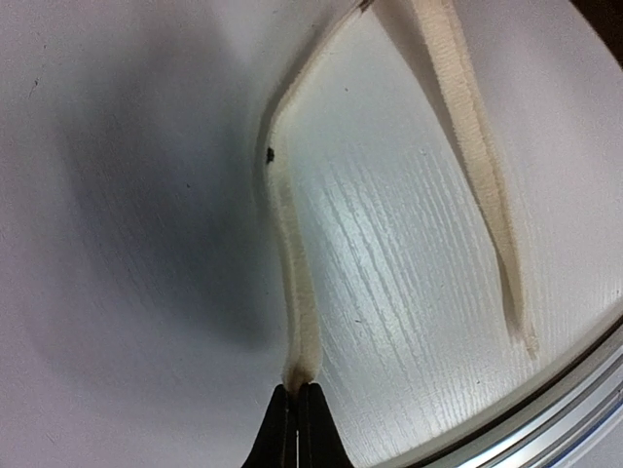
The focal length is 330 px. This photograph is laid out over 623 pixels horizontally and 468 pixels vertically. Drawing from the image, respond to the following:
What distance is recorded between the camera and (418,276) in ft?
0.344

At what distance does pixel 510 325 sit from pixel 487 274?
0.096 ft

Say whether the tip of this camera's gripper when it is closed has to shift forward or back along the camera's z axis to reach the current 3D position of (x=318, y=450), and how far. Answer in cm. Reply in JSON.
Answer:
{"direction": "back", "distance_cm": 3.3}

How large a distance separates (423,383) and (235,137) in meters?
0.111

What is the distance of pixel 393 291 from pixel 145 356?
0.290 ft

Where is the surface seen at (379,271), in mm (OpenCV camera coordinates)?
(25, 14, 103)

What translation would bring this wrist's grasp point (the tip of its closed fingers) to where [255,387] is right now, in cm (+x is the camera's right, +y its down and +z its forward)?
(-1.6, 0.3, 1.4)

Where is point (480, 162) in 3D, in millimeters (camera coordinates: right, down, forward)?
(60, -22, 100)

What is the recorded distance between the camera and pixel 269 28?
0.087m

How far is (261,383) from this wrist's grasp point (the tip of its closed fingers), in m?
0.020

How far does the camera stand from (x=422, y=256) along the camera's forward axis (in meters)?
0.104

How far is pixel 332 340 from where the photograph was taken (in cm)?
10.6

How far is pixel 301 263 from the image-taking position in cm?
10.0

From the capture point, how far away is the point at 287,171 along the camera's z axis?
0.312ft

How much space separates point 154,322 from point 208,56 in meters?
0.086

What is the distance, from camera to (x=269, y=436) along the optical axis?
0.066 meters

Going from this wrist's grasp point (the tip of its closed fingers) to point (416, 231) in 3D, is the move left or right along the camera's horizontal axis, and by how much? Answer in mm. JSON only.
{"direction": "right", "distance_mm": 37}

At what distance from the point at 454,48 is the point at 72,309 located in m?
0.160

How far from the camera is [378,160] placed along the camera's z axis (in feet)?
0.318

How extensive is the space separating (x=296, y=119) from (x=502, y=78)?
0.076 m

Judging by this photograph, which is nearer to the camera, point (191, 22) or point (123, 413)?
point (191, 22)

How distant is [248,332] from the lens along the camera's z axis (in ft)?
0.339

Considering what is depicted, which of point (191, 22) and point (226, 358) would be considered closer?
point (191, 22)

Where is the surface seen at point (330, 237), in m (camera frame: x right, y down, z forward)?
(0.009, 0.003, 0.100)
